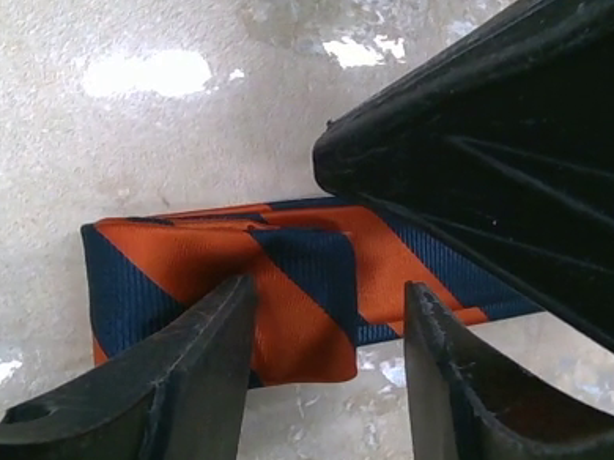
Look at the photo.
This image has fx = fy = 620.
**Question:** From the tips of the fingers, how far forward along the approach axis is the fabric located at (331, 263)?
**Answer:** 1.3 cm

